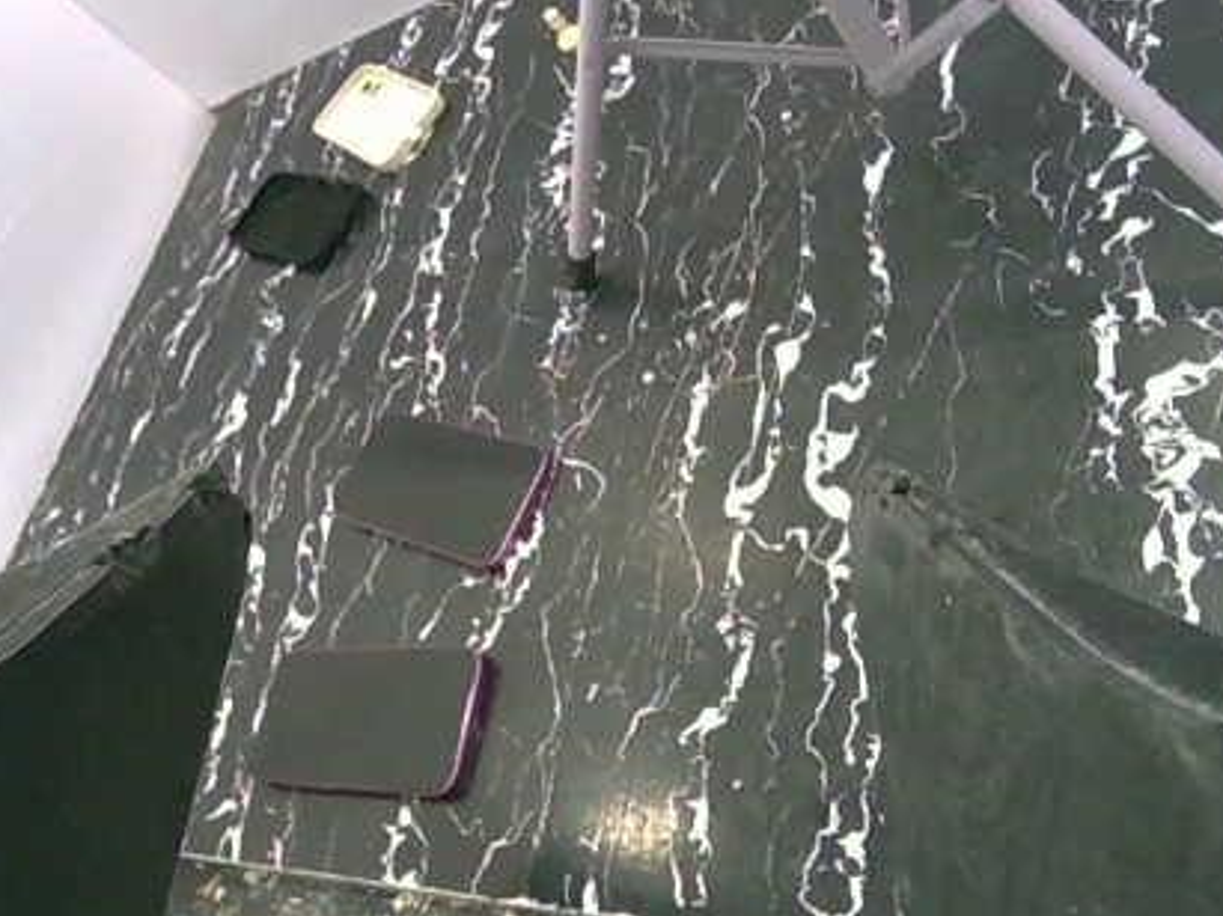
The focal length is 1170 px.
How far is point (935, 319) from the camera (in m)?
0.52
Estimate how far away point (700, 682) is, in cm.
49.0
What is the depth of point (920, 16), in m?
0.64
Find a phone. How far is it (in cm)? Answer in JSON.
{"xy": [358, 721], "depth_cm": 59.5}
